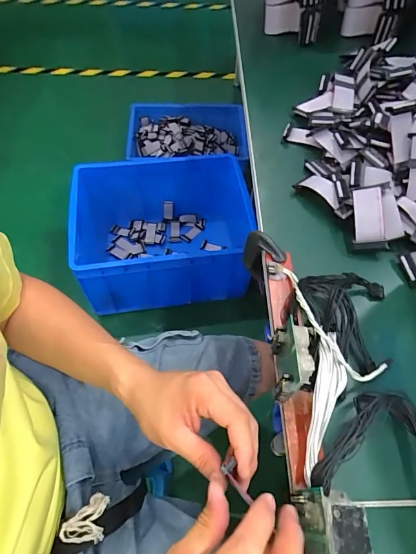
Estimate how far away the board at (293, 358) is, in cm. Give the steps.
Endpoints: (289, 315), (296, 391)
Actual size ≈ 7.3 cm
Apparent size = √((296 - 289)² + (391 - 315)²) = 76 px
Focal length ≈ 370 px
Depth = focal length · actual size / apparent size = 370 · 7.3 / 76 = 35.5 cm
